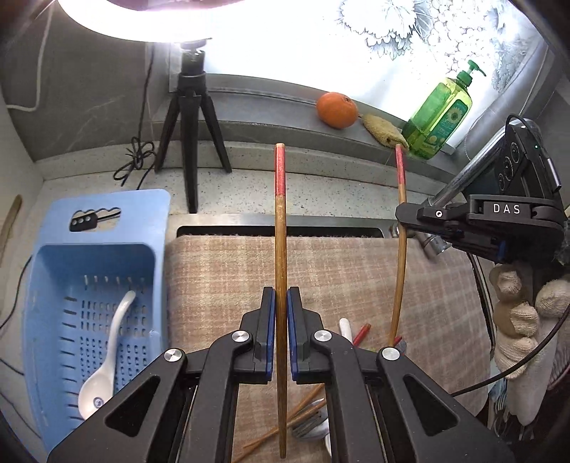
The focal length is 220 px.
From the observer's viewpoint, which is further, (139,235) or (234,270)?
(234,270)

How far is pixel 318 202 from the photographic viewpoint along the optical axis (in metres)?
0.358

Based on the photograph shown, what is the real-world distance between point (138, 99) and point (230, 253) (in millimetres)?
250

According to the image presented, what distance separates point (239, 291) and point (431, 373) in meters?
0.291

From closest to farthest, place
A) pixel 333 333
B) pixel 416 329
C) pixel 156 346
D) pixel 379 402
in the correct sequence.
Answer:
1. pixel 379 402
2. pixel 333 333
3. pixel 156 346
4. pixel 416 329

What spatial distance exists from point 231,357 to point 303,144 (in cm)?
34.0

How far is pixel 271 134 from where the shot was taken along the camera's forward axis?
313mm

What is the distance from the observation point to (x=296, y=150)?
0.341 metres

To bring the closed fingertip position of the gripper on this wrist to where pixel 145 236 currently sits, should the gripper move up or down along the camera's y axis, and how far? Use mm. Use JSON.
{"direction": "up", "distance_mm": 35}

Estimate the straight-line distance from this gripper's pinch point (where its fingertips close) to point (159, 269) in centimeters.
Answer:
10.2

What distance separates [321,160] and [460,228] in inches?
10.82

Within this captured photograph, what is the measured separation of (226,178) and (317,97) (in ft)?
0.764

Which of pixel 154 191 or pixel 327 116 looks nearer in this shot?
pixel 154 191

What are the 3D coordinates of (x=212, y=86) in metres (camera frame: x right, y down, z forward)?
(-0.119, -0.262, 0.303)

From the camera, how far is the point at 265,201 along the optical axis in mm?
331

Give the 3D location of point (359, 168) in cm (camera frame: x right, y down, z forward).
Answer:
(15.0, -13.1, 38.7)

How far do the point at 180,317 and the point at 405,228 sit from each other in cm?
22.2

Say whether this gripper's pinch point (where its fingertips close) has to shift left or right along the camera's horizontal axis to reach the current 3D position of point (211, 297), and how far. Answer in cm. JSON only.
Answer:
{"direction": "left", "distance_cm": 6.8}

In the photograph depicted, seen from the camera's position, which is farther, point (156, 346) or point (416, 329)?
point (416, 329)

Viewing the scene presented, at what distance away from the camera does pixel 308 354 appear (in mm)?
71

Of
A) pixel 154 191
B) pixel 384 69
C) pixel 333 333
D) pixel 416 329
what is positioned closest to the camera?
pixel 333 333

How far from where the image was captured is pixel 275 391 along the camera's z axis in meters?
0.173

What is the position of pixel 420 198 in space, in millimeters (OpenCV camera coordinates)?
(355, -98, 468)

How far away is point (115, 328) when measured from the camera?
0.172 m

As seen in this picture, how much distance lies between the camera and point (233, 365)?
0.065m

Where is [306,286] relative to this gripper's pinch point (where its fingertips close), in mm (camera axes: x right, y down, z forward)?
(28, 20, 104)

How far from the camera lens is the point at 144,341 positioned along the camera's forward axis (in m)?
0.181
